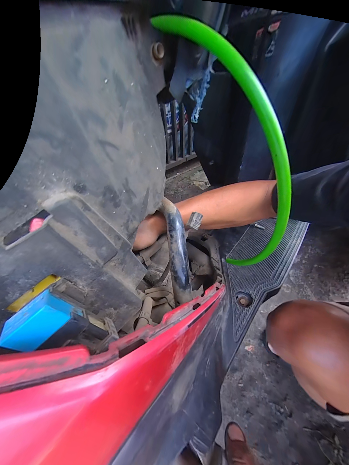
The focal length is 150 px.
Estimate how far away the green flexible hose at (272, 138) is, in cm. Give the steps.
Endpoints: (180, 14), (259, 262)
Physical size ≈ 30.5 cm
Apparent size = √((259 − 180)² + (262 − 14)²) = 260 px
Distance = focal length × physical size / apparent size = 150 × 30.5 / 260 = 17.6 cm
